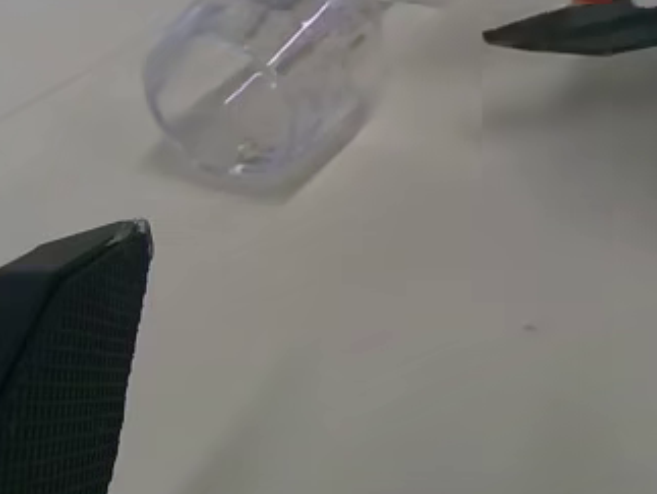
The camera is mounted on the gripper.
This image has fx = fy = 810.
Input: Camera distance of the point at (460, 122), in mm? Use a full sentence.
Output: The point at (460, 122) lies at roughly 313 millimeters from the camera.
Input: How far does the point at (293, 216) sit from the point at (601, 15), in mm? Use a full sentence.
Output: The straight-line distance between the point at (601, 15) and the point at (293, 216) is 130 millimeters.
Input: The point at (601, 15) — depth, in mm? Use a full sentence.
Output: In camera coordinates, the point at (601, 15) has a depth of 275 millimeters.
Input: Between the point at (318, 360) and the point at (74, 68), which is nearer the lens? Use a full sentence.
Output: Checking the point at (74, 68) against the point at (318, 360), the one with less depth is the point at (318, 360).
